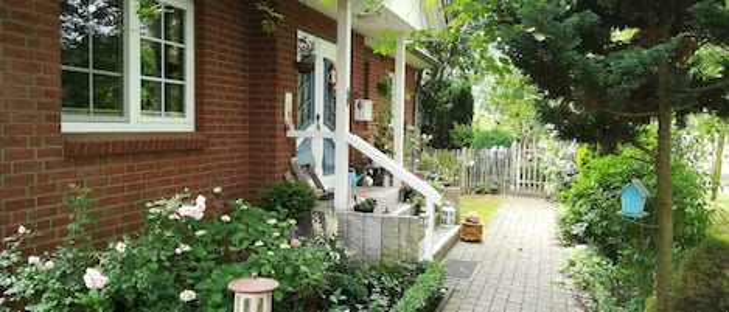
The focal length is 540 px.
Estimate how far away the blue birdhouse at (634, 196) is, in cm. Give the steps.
Edge pixels: (633, 179), (633, 218)
True span ≈ 30.4 cm
Span in the image = 218 - 179 = 39 px
Depth = focal length * true span / span in the image = 540 * 30.4 / 39 = 420.9 cm
